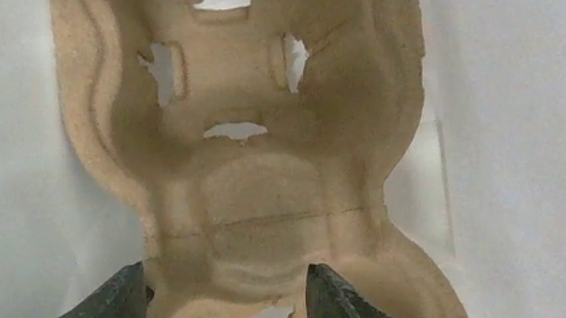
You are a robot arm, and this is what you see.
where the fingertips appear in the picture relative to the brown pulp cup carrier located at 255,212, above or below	below
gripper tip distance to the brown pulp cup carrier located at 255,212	2.9 cm
